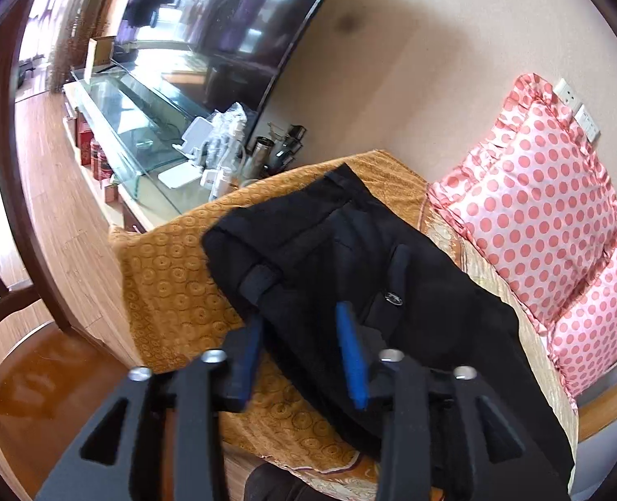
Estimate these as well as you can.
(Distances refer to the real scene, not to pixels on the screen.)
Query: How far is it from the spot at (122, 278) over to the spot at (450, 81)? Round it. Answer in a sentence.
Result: From the spot at (122, 278) to the spot at (450, 81) it is 69 cm.
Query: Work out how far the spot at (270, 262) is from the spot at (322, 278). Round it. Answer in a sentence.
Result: In the real scene, the spot at (270, 262) and the spot at (322, 278) are separated by 3 cm, point to point.
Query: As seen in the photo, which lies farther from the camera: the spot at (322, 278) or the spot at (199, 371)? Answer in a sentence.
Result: When the spot at (322, 278) and the spot at (199, 371) are compared by camera distance, the farther is the spot at (322, 278).
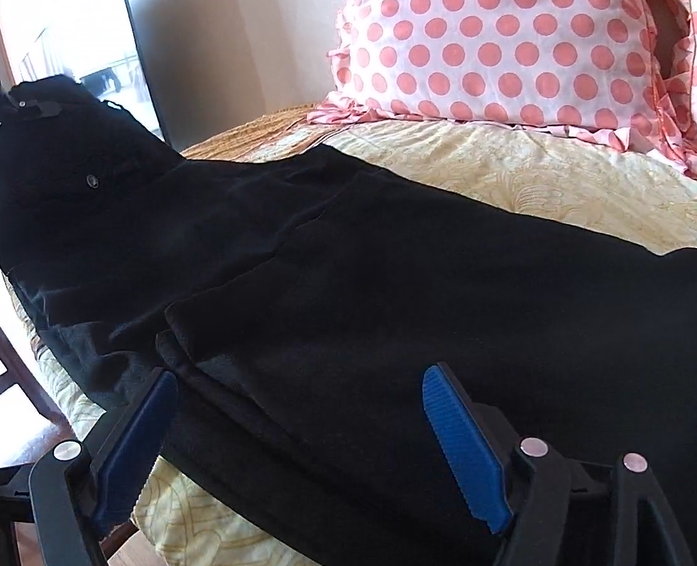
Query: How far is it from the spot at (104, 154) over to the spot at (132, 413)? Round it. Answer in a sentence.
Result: From the spot at (104, 154) to the spot at (132, 413) it is 30 cm.
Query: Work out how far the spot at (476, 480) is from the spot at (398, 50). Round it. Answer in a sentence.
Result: In the real scene, the spot at (476, 480) and the spot at (398, 50) are separated by 48 cm, point to point.
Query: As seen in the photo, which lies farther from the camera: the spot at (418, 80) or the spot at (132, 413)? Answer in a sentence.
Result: When the spot at (418, 80) and the spot at (132, 413) are compared by camera distance, the farther is the spot at (418, 80).
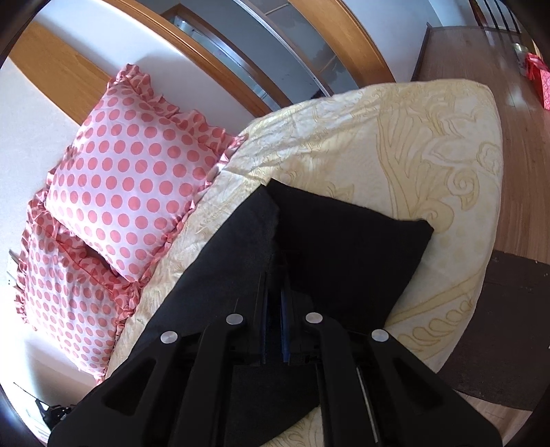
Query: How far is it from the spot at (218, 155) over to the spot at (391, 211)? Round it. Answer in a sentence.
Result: From the spot at (218, 155) to the spot at (391, 211) it is 42 cm.
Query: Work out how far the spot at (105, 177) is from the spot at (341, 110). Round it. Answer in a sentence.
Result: In the real scene, the spot at (105, 177) and the spot at (341, 110) are separated by 45 cm, point to point.
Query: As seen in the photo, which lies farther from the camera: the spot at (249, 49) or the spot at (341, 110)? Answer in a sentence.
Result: When the spot at (249, 49) and the spot at (341, 110) are compared by camera distance, the farther is the spot at (249, 49).
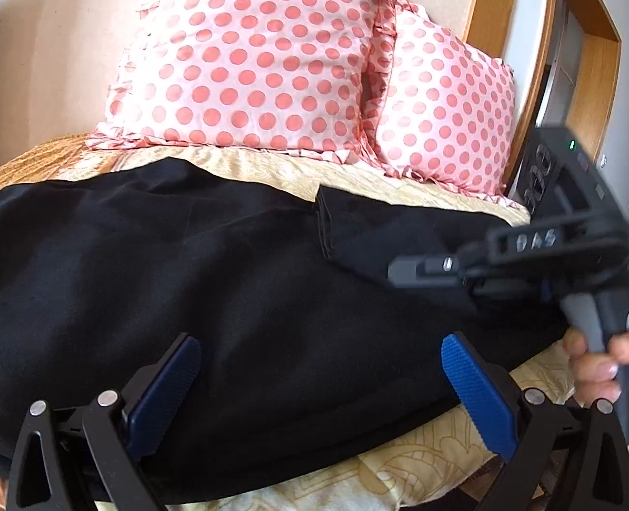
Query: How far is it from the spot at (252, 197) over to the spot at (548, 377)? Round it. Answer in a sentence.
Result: From the spot at (252, 197) to the spot at (548, 377) it is 27 cm.
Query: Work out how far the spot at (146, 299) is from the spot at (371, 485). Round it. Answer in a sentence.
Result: In the real scene, the spot at (146, 299) and the spot at (371, 485) are separated by 13 cm, point to point.
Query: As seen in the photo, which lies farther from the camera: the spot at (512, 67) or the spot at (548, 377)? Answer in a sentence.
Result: When the spot at (512, 67) and the spot at (548, 377) are compared by camera distance, the farther is the spot at (512, 67).
